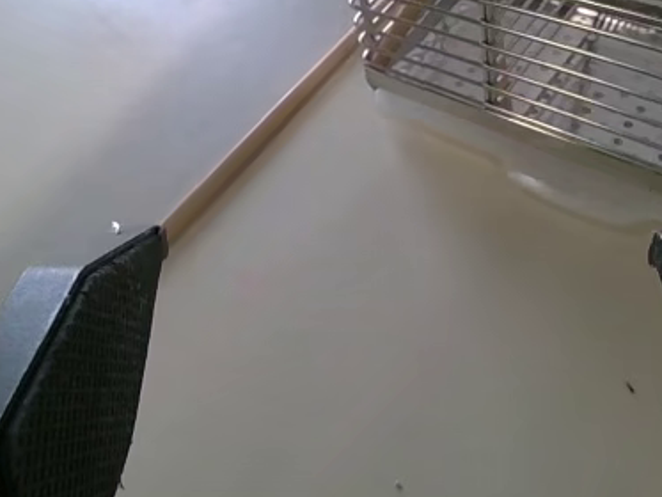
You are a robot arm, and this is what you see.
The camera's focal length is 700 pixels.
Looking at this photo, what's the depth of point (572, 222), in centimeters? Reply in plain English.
The distance from the camera to point (572, 222) is 26.9 centimeters.

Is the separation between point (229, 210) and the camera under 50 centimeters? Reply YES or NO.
YES.

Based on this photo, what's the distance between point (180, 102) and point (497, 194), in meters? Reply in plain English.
A straight line from point (180, 102) to point (497, 194) would be 0.175 meters long.

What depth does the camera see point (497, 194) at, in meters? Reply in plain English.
Point (497, 194) appears at a camera distance of 0.287 meters.

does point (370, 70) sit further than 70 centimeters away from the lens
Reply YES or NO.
NO.

